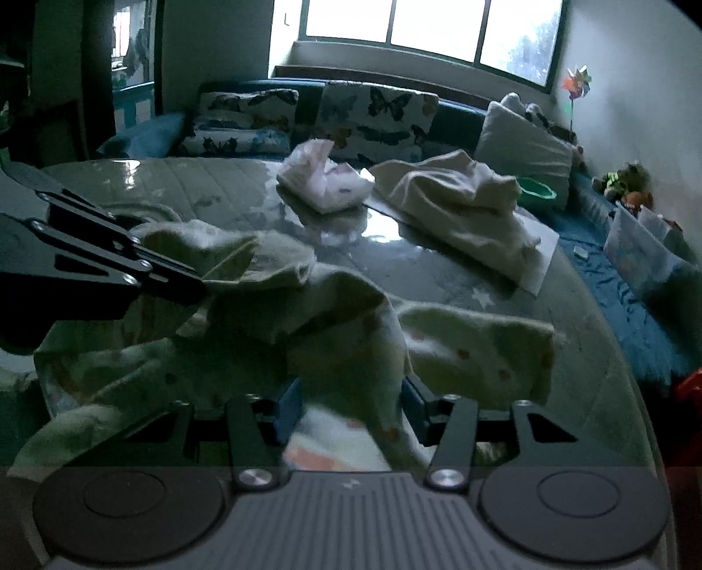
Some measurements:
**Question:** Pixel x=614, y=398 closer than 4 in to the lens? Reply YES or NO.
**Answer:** NO

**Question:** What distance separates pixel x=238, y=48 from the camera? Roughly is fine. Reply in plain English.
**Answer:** I'd estimate 55 in.

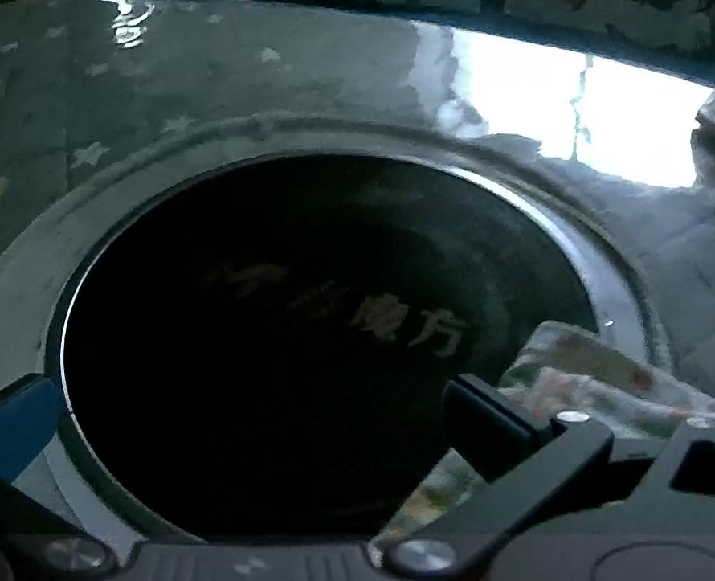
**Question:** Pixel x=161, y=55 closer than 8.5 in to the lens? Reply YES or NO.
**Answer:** NO

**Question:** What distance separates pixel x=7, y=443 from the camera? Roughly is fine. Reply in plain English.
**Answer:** I'd estimate 4 in.

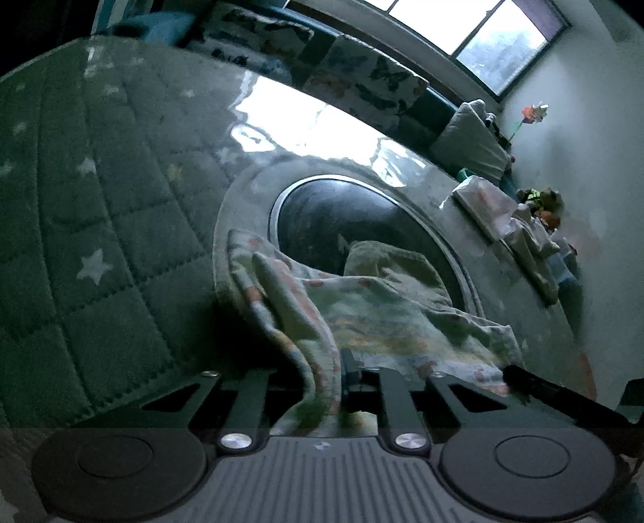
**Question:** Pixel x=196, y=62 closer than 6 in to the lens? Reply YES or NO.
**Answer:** NO

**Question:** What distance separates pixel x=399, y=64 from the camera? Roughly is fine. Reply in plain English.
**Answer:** I'd estimate 53 in.

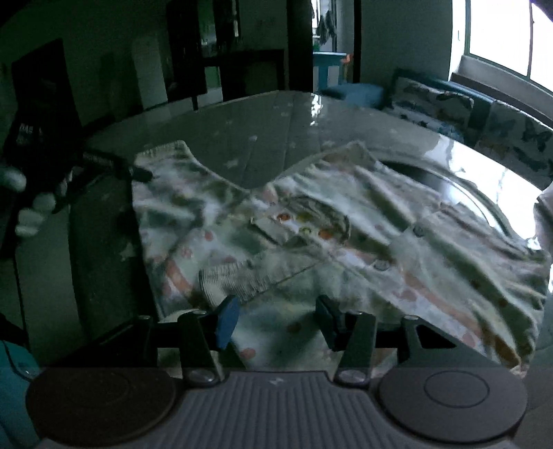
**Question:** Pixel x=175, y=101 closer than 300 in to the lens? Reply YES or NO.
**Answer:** YES

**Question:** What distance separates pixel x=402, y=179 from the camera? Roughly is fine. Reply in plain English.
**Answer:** I'd estimate 12 in.

